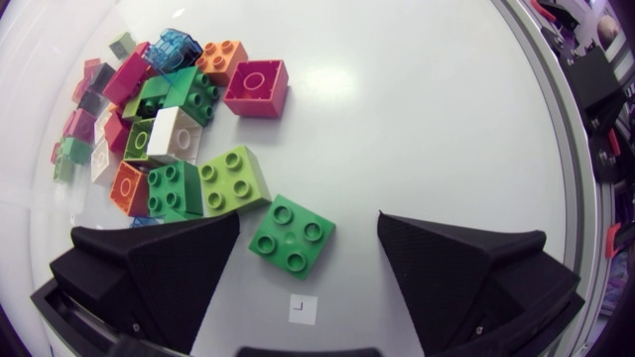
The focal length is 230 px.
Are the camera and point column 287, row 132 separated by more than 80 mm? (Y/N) Y
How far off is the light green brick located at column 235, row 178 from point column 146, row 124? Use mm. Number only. 91
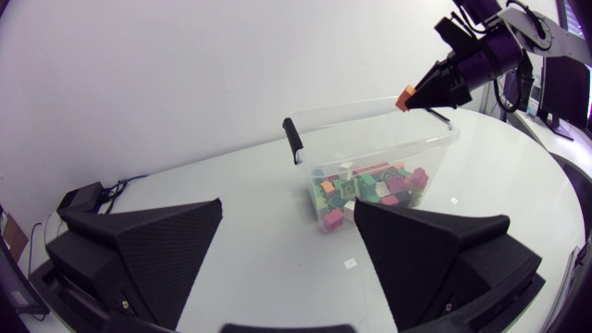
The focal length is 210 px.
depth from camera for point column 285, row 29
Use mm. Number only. 531
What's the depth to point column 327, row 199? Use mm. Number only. 296
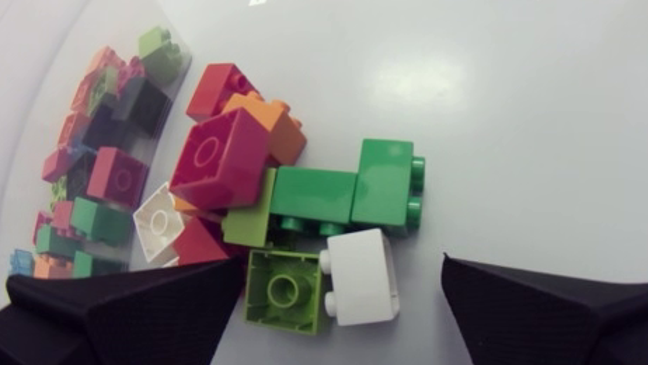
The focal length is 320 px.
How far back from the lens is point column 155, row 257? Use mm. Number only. 142
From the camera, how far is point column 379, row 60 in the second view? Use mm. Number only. 659
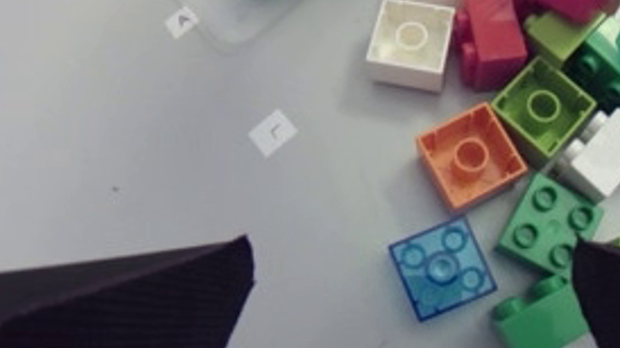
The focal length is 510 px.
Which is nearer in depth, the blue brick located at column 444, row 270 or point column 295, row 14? blue brick located at column 444, row 270
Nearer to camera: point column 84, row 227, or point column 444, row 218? point column 444, row 218
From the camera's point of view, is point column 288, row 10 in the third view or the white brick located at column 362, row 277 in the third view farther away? point column 288, row 10 in the third view
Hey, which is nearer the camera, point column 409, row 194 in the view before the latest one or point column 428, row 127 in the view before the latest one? point column 409, row 194 in the view before the latest one
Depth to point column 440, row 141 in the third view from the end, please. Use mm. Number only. 254
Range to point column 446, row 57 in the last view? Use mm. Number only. 216
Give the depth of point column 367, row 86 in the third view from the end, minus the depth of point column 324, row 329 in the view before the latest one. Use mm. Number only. 570
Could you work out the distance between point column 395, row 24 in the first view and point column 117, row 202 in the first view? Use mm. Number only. 260
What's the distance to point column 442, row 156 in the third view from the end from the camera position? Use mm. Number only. 295
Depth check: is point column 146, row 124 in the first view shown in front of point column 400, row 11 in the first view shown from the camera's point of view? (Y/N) Y
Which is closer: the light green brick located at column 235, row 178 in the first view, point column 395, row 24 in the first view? light green brick located at column 235, row 178 in the first view
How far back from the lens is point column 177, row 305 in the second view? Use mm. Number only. 55
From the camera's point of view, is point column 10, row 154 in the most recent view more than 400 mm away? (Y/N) N
